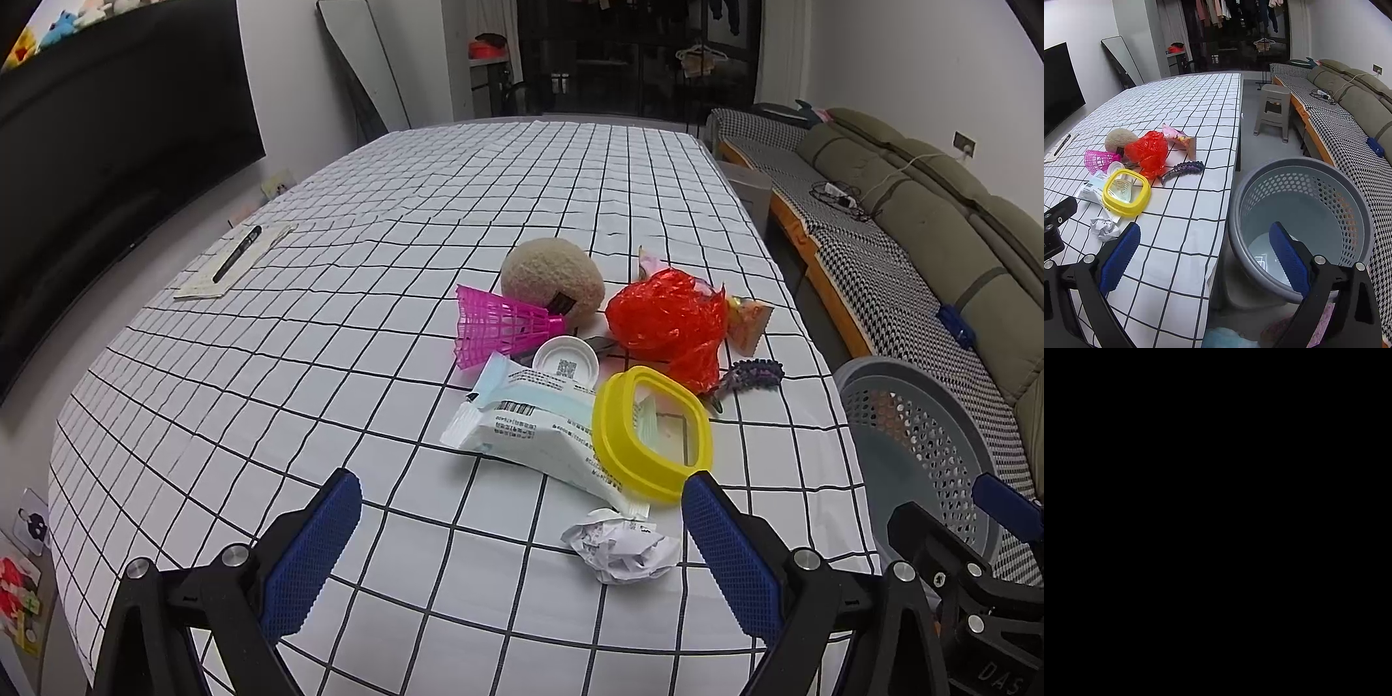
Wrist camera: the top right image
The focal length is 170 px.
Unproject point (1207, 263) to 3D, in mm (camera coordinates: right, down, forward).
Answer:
(-9, 90, 149)

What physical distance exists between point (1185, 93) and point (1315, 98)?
142.8 cm

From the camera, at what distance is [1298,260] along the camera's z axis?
0.069m

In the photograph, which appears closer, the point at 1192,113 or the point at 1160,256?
the point at 1160,256

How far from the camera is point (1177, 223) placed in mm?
195

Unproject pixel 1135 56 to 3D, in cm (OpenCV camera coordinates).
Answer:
(-112.8, -171.0, 168.4)

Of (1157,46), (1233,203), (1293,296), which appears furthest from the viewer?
(1157,46)

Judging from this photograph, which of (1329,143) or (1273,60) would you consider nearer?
(1329,143)

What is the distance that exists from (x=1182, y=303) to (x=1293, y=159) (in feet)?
0.986

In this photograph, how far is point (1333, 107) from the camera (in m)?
1.201

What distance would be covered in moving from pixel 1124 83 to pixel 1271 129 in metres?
2.098

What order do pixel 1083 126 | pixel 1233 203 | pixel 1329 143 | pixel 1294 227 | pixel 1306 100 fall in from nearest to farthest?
1. pixel 1233 203
2. pixel 1294 227
3. pixel 1083 126
4. pixel 1329 143
5. pixel 1306 100

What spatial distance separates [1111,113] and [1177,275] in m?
0.706

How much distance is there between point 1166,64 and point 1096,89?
1.200 meters

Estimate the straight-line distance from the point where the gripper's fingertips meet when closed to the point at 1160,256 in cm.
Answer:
8.3

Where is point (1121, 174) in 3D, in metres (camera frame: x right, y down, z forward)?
(-0.144, -0.001, 0.217)

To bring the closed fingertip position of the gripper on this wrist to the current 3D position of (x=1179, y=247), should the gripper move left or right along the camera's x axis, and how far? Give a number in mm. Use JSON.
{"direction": "left", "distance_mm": 34}

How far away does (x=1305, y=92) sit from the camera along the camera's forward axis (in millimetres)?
1476

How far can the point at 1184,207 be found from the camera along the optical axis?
21.3cm

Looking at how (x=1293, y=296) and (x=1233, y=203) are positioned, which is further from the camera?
(x=1233, y=203)

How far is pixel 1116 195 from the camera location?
19.7cm

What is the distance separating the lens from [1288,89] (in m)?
1.403

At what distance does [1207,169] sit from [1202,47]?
3.755 m

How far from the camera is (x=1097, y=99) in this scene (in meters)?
1.420

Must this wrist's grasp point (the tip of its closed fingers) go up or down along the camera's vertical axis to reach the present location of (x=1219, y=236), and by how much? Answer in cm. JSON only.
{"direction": "down", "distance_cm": 2.6}

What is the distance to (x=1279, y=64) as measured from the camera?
208.2 cm

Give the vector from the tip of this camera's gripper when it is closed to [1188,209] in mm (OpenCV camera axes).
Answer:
(-30, 3, 83)
